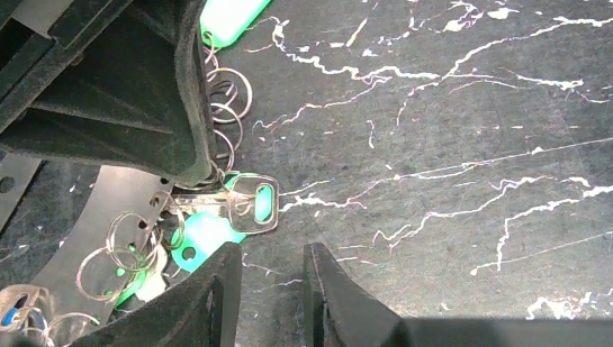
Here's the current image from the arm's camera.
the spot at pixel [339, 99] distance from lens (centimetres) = 21.7
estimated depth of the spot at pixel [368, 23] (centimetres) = 23.1
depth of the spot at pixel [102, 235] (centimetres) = 19.6
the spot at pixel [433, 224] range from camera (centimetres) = 19.4
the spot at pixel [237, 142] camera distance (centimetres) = 21.1
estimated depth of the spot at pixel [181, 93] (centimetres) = 13.9
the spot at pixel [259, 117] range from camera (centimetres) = 21.5
